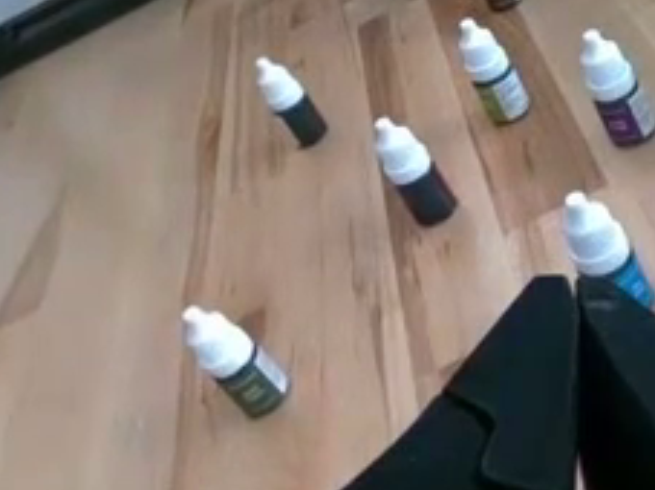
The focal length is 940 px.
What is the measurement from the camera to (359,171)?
434 millimetres

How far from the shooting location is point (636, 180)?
0.33m

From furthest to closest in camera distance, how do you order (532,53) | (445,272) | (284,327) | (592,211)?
(532,53) → (284,327) → (445,272) → (592,211)

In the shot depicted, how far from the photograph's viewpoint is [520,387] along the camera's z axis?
75 millimetres

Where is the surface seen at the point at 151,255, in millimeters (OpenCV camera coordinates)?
(-82, 4, 476)

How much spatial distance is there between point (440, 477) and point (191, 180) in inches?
18.02

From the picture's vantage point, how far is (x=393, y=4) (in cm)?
54.3

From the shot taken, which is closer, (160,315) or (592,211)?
(592,211)

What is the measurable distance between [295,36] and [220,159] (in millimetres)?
115

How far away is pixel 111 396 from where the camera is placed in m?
0.41

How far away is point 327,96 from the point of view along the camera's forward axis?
1.645 feet

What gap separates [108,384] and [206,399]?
59 mm

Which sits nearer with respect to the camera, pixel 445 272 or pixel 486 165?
pixel 445 272

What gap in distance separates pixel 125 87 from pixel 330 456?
0.40 m

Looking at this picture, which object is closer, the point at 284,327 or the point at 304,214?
the point at 284,327

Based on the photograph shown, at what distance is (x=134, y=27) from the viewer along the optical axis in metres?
0.74

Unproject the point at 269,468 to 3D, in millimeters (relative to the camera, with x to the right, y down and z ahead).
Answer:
(-17, 74, 331)

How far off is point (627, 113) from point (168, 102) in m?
0.34

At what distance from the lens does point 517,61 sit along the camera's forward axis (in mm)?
432

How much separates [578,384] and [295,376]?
0.28 meters

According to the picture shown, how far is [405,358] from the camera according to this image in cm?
33.4

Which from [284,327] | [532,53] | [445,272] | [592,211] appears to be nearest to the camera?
[592,211]

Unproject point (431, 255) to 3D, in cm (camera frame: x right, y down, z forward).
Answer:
(4.2, 0.4, 36.6)
